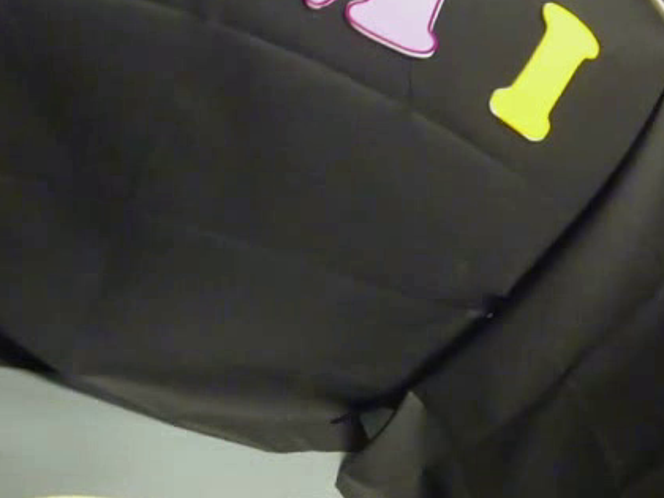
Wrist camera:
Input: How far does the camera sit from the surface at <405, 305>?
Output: 906 millimetres
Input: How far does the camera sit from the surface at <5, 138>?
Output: 569 millimetres
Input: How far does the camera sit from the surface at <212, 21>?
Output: 578 millimetres
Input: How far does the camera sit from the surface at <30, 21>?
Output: 499 millimetres
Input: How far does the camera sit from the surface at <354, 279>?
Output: 848 millimetres
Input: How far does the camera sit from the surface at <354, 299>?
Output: 872 millimetres
